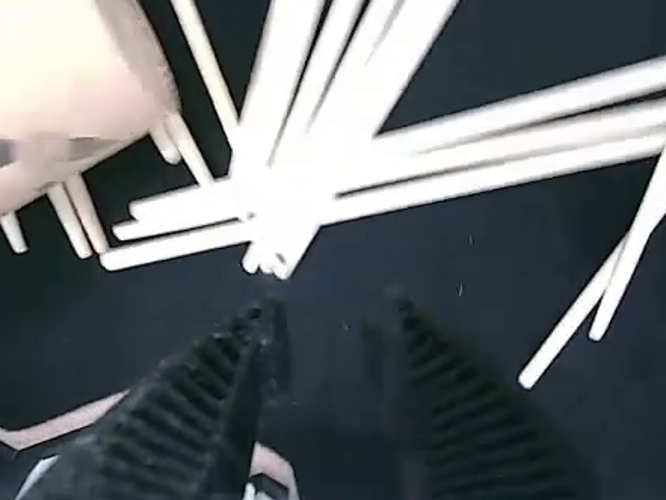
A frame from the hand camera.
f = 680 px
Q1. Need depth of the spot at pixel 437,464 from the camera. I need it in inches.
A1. The camera is 3.7in from the spot at pixel 437,464.

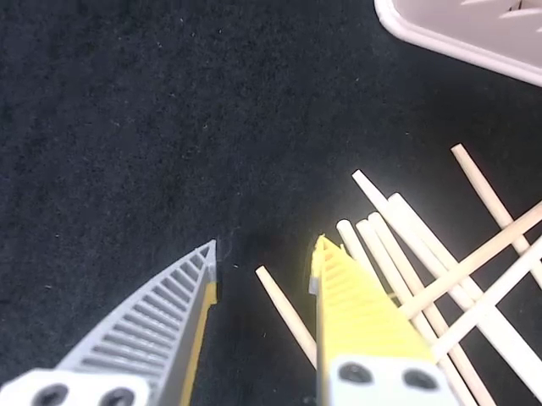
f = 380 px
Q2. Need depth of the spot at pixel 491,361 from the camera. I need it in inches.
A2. The camera is 6.0in from the spot at pixel 491,361.

